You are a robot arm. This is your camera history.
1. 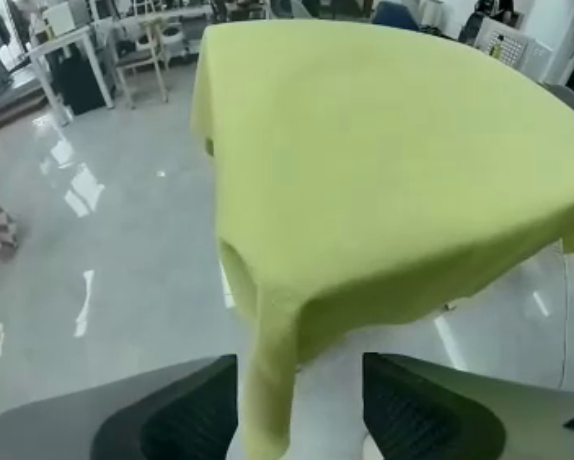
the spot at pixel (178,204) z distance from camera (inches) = 62.7
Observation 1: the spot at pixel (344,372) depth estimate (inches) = 41.5
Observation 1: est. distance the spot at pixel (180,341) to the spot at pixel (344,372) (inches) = 31.5
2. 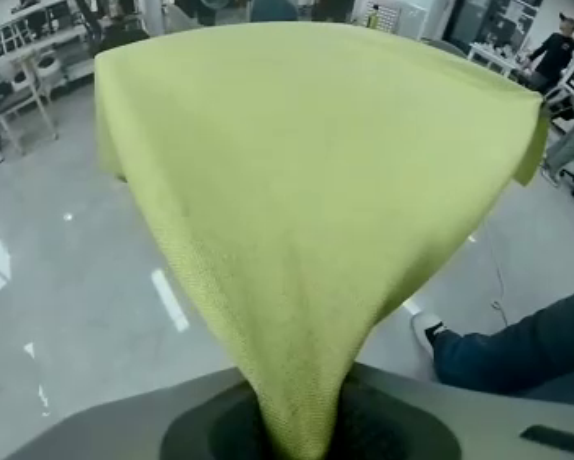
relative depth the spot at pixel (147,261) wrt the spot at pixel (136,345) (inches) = 10.5
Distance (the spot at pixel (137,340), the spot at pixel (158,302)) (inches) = 8.6
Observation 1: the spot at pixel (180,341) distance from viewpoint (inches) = 42.8
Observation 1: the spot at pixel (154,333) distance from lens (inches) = 43.5
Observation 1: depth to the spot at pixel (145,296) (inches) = 48.0
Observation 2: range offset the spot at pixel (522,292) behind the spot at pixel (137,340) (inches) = 11.5
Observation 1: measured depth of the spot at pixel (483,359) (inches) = 39.5
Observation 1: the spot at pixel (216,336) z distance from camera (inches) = 43.6
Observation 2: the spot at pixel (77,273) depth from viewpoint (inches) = 48.6
